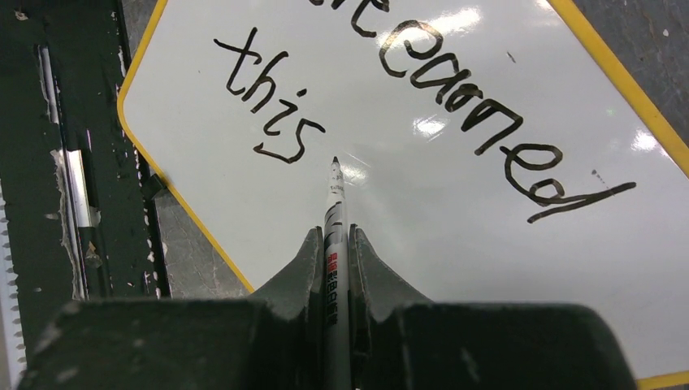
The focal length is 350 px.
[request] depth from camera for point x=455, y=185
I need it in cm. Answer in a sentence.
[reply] The estimated depth of point x=455, y=185 from the camera is 18.5 cm.
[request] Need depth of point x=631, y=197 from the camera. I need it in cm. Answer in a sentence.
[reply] The z-distance from the camera to point x=631, y=197 is 15.2 cm.
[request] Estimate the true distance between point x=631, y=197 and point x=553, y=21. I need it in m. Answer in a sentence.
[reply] The actual distance between point x=631, y=197 and point x=553, y=21 is close to 0.083 m.
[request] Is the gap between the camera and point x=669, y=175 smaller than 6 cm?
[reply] no
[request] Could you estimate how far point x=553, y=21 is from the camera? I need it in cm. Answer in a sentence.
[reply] Point x=553, y=21 lies at roughly 14.3 cm from the camera.
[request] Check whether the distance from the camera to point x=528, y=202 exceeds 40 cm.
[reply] no
